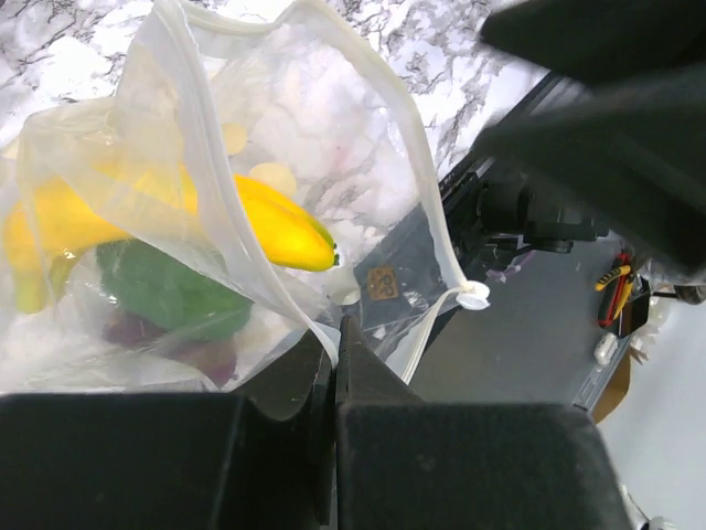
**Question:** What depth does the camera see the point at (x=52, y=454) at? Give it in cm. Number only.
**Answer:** 3

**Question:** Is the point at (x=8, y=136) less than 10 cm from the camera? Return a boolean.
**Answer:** false

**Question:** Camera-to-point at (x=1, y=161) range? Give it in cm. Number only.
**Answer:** 25

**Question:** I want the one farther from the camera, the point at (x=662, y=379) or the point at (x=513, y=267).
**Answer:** point at (x=662, y=379)

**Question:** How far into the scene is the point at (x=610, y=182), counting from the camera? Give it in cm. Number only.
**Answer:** 13

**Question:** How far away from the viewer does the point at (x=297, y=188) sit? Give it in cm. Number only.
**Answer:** 37

